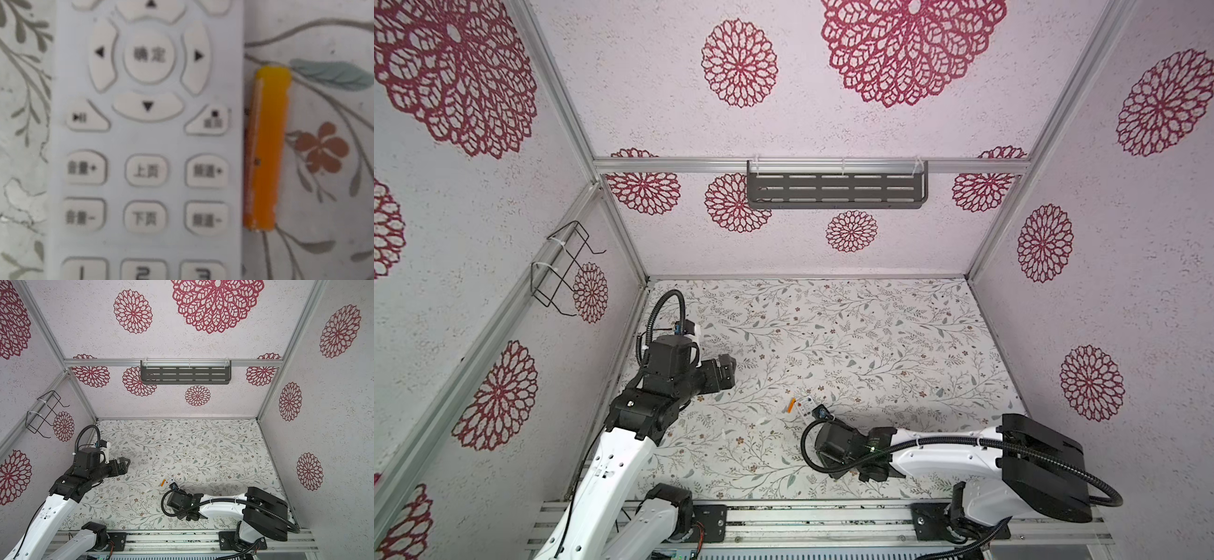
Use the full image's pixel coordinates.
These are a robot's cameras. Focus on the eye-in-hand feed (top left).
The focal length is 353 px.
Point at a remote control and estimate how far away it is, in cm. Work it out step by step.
Pixel: (146, 163)
Edges: (50, 171), (243, 175)
Apparent size = √((243 - 50)² + (175 - 171)²) = 193 px
Physical size ≈ 4.7 cm
Distance = focal length × physical size / apparent size = 353 × 4.7 / 193 = 8.6 cm
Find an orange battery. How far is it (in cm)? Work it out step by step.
Pixel: (267, 148)
Edges: (255, 230), (274, 66)
Apparent size = √((274 - 255)² + (230 - 66)²) = 165 px
Physical size ≈ 4.3 cm
Distance = focal length × physical size / apparent size = 353 × 4.3 / 165 = 9.2 cm
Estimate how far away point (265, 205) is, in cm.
9.7
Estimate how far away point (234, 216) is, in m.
0.09
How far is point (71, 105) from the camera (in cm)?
8.5
